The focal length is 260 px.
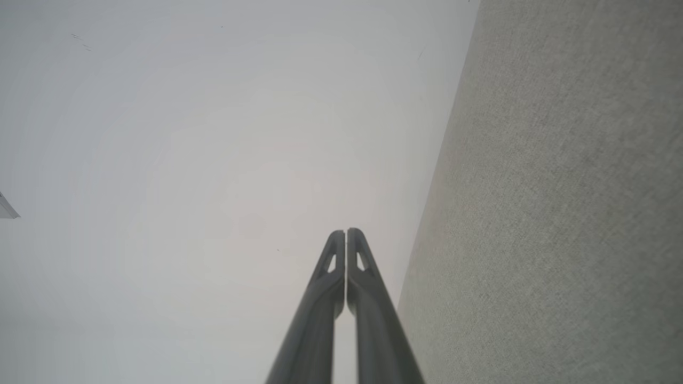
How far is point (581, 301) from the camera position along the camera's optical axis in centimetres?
14.8

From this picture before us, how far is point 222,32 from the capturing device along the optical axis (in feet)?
1.572

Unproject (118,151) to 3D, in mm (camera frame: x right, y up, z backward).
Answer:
(-509, 89, -592)

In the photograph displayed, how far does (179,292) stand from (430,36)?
97.3 centimetres

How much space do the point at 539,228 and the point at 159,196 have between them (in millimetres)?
752

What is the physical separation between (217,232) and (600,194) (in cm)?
74.5

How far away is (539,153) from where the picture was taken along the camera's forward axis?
18.4 cm

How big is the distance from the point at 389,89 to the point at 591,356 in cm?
47.6

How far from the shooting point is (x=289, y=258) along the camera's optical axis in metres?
0.757

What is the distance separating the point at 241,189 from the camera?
647 mm

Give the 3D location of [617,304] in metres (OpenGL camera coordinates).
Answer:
(0.140, -0.058, -0.128)

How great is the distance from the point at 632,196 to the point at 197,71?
24.39 inches

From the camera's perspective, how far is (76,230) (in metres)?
0.672

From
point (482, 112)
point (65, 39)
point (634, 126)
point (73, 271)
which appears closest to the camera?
point (634, 126)

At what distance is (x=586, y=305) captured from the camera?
0.145 m

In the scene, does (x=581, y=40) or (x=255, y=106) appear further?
(x=255, y=106)

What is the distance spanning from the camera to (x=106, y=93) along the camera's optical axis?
1.701ft

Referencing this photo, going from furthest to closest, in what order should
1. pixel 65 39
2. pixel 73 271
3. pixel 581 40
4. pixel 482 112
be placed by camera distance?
pixel 73 271 > pixel 65 39 > pixel 482 112 > pixel 581 40

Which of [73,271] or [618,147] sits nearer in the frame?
[618,147]

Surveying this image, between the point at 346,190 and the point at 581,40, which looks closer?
the point at 581,40

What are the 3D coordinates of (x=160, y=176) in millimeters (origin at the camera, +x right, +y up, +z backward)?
(-432, 32, -627)

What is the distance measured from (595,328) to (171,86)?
2.168 ft

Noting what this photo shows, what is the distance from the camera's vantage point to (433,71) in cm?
49.3
